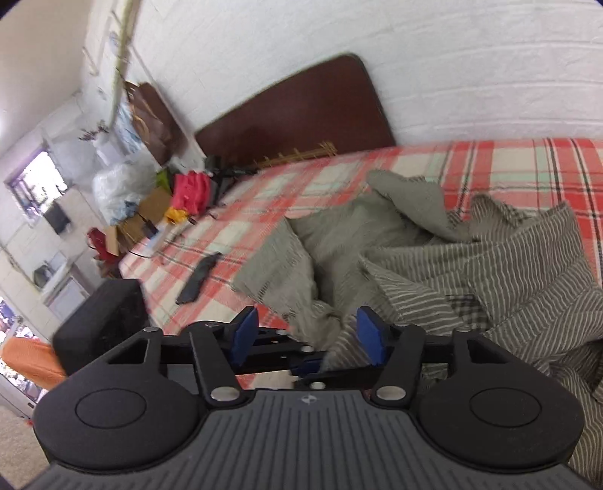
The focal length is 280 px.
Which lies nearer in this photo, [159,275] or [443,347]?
[443,347]

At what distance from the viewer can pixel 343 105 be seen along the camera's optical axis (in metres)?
0.601

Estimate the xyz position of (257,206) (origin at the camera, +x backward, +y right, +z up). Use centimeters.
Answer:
(-71.0, -13.5, 10.1)

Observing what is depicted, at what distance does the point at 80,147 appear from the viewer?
1.644m

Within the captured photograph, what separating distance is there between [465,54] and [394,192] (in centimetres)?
33.7

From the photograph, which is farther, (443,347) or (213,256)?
(213,256)

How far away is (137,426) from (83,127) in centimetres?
269.3

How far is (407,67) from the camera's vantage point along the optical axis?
0.458m

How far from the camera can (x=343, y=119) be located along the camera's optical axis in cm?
63.2

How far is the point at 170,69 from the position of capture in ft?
2.773

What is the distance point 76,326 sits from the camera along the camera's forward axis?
11.6 centimetres

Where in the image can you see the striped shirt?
(509, 271)

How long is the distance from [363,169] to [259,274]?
321 millimetres

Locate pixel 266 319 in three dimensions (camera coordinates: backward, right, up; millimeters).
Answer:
(-375, -60, -101)

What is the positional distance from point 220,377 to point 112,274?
2.265 metres

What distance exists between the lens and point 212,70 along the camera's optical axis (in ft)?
2.452

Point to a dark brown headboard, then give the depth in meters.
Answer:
(302, 113), 0.688 meters

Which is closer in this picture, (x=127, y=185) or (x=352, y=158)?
(x=352, y=158)

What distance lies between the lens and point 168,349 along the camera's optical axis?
0.257 feet
